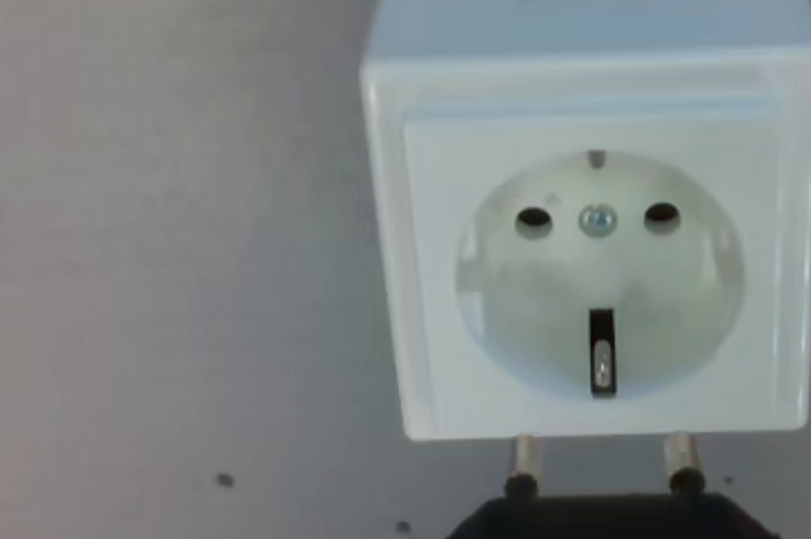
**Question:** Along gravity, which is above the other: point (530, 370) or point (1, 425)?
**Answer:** point (530, 370)

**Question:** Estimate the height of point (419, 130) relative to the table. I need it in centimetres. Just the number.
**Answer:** 5.0

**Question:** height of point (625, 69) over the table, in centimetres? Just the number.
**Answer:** 4.6

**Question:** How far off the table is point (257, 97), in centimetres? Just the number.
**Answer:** 0.0

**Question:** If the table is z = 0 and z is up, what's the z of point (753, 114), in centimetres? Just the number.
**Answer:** 4.9

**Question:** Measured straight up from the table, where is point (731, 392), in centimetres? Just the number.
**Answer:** 5.0

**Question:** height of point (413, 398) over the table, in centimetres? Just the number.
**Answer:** 4.9

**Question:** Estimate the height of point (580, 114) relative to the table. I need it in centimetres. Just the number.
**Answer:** 5.0

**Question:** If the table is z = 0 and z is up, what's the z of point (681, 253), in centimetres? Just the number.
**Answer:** 3.5

